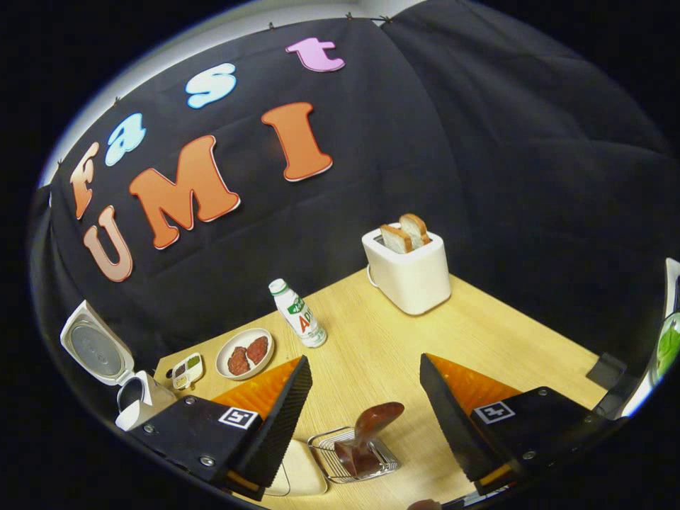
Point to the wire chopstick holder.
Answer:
(337, 453)

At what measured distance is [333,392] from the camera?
335mm

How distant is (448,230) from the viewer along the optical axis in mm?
884

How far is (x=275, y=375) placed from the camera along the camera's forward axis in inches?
4.49

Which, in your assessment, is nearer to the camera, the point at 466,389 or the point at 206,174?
the point at 466,389

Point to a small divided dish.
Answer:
(187, 370)

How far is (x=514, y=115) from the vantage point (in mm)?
394

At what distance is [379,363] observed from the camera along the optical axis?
0.36 metres

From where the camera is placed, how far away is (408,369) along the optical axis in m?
0.32

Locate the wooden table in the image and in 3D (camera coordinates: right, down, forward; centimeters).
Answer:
[493, 340], at (25.3, 16.2, 28.8)

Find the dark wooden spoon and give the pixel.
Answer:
(369,428)

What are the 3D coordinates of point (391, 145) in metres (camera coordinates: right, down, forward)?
(0.173, -0.442, 0.701)

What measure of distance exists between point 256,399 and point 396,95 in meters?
0.96

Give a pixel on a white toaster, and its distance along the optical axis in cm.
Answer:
[407, 273], 38.9 cm

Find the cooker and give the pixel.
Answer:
[135,407]

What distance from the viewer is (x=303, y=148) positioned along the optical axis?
642mm

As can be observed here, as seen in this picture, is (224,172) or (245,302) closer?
(224,172)

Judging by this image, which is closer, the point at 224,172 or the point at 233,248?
the point at 224,172

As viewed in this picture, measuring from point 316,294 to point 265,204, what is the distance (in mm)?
360

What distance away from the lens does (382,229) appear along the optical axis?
474mm

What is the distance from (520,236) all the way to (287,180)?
81.6 cm

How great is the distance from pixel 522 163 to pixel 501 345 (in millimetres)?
613

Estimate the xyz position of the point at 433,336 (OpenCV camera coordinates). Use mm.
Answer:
(169, 169, 363)
